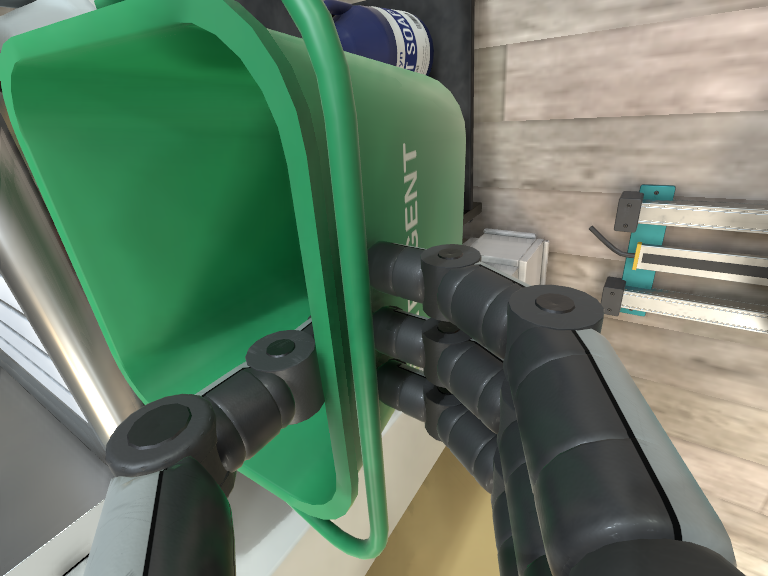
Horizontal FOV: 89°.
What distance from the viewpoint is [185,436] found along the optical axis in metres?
0.082

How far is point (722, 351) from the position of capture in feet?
2.817

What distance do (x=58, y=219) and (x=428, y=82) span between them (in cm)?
17.2

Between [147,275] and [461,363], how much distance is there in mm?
180

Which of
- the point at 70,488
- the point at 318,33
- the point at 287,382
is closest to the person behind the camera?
the point at 318,33

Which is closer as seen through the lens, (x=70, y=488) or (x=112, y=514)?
(x=112, y=514)

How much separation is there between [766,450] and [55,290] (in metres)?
1.300

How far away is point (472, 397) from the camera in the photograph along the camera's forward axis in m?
0.098

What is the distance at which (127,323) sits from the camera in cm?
20.5

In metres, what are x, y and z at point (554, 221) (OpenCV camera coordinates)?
(0.406, -0.158, 0.940)

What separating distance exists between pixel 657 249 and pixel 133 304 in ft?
3.076

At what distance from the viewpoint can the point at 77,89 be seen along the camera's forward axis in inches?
6.29

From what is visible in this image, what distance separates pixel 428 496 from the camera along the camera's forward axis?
78.9cm

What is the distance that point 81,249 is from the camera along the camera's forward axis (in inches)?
7.15

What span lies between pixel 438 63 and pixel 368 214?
887mm

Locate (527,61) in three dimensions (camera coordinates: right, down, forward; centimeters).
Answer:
(30.3, -47.8, 83.2)

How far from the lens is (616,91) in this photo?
2.526ft

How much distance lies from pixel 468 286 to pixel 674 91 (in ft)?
2.918

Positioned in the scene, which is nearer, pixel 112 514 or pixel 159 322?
pixel 112 514

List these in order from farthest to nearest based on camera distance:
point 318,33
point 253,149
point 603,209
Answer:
point 603,209, point 253,149, point 318,33

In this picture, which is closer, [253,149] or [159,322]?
[159,322]

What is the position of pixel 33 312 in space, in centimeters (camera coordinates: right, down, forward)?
(-19.6, 1.4, 22.0)

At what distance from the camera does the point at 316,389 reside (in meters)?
0.112
